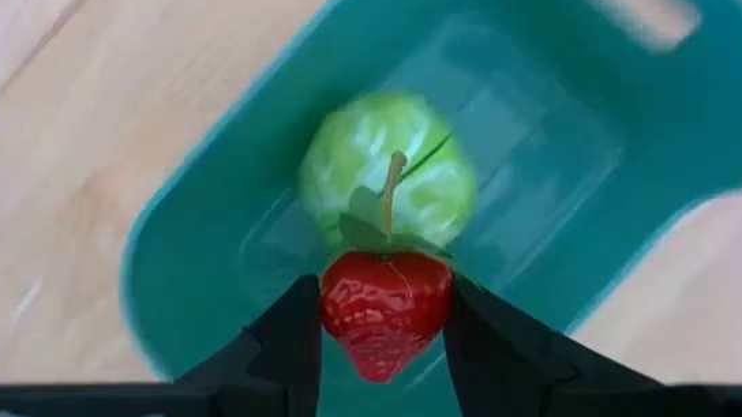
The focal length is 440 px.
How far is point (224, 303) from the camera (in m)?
0.146
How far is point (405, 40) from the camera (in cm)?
14.8
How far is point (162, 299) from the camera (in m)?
0.120
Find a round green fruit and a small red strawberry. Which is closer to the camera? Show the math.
Round green fruit: pixel (381, 171), depth ~ 11.6 cm
Small red strawberry: pixel (385, 308), depth ~ 8.9 cm
Depths: 8.9 < 11.6
Closer: small red strawberry
